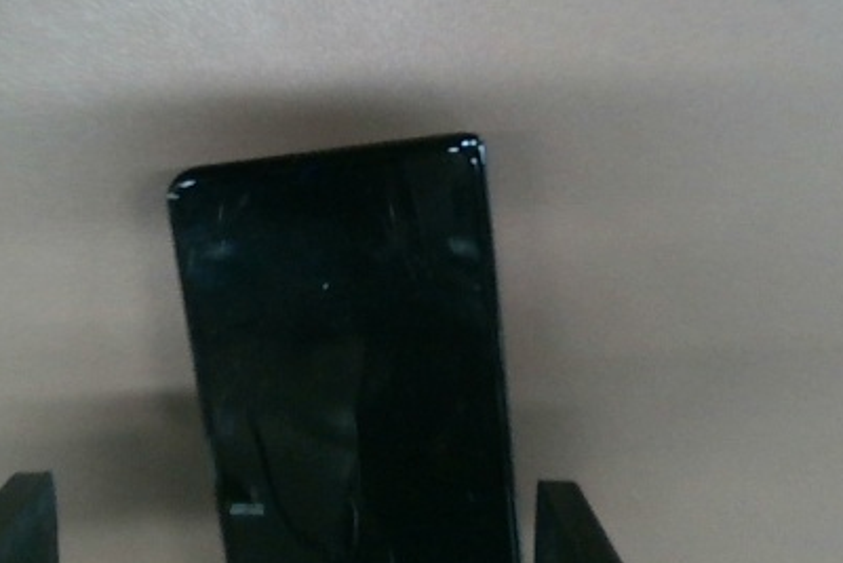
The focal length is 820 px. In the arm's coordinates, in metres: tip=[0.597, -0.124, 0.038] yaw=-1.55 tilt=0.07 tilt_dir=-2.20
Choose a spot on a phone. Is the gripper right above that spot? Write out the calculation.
Phone: pixel (342, 367)
Spot straight below the gripper: (303, 447)
Error right in the image ~ 0.009 m
Error up in the image ~ 0.019 m
Image right, in the arm's axes = (cos(yaw), sin(yaw)) = (cos(-1.55), sin(-1.55)) = (0.021, -1.000)
Image up, in the arm's axes = (-sin(yaw), cos(yaw)) = (1.000, 0.021)
Move = error right * image right + error up * image up = 0.009 * (0.021, -1.000) + 0.019 * (1.000, 0.021) = (0.019, -0.009) m
Target = tip + move = (0.597, -0.124) + (0.019, -0.009) = (0.616, -0.133) m
Length of the move = sqrt(0.019**2 + (-0.009)**2) = 0.021 m
Lined up (within 0.02 m)? 0.021 >= 0.02, so no
